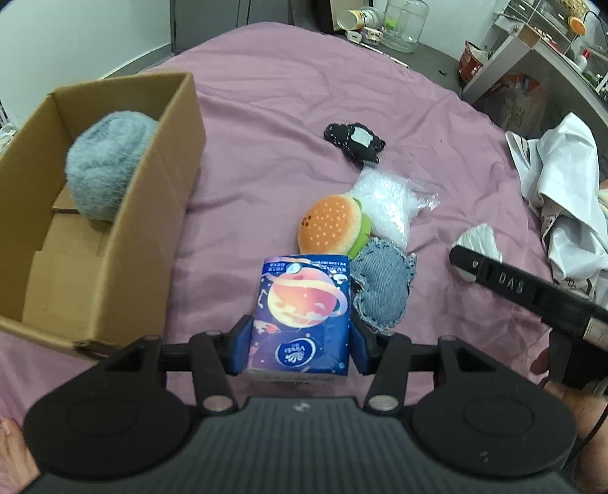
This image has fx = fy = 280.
1. Would shifting the blue fluffy ball to the left, in the camera's view, reduce its clearance from the blue-and-white tissue pack?
no
2. Pushing the blue fluffy ball leftward: does that bring it nearer the image centre?
no
3. If a pan meant to centre the cardboard box @ x=85, y=287 went the wrong way, which edge of the view would the cardboard box @ x=85, y=287 drift toward, left or right?
left
4. Of right or left, which half of the picture contains the part of the cardboard box @ x=85, y=287?
left
